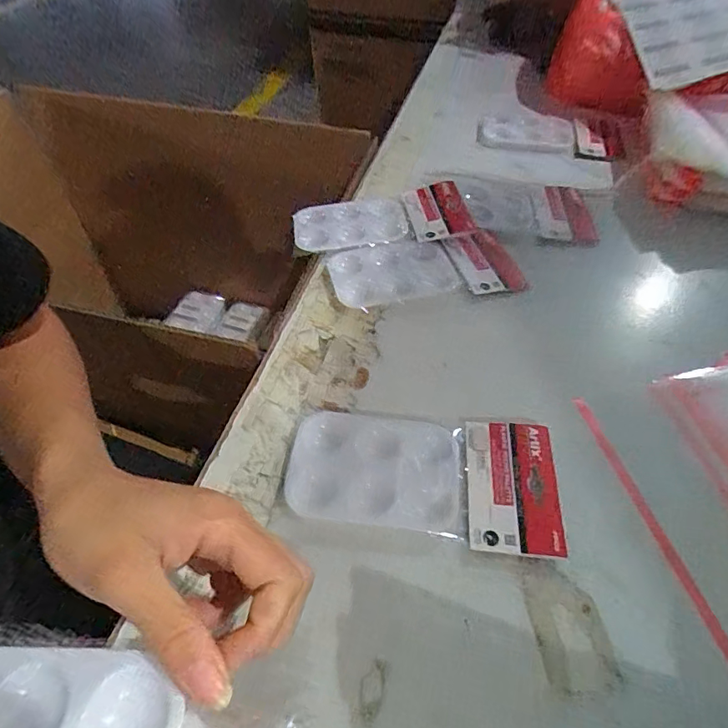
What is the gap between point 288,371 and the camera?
425 mm

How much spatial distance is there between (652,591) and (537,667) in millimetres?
94

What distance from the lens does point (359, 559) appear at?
1.058 ft

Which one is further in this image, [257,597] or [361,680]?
[361,680]

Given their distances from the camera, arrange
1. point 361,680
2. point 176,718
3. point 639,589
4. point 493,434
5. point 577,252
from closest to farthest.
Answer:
point 176,718, point 361,680, point 639,589, point 493,434, point 577,252

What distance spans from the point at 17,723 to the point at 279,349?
0.306 metres

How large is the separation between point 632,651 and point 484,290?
314 mm

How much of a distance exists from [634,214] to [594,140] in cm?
14.4

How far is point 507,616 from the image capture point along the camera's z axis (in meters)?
0.303

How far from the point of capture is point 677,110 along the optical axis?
2.020 ft

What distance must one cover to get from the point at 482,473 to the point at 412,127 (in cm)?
56.1

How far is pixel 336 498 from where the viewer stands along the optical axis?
0.342 metres

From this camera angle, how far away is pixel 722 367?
0.421 m

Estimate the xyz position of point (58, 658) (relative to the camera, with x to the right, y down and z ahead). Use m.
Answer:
(-0.121, 0.116, 0.190)

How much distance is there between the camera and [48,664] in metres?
0.190

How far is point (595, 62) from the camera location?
2.253 ft

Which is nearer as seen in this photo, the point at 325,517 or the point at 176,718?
the point at 176,718

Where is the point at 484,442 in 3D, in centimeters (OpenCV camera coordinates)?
(9.3, 6.0, 37.0)

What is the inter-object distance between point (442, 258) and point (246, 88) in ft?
1.213

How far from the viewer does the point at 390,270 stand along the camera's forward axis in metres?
0.492

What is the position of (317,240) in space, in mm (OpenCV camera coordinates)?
(-51, -136, 533)

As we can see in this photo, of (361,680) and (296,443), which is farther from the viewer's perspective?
(296,443)

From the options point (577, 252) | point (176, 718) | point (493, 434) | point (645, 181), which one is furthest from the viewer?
point (645, 181)
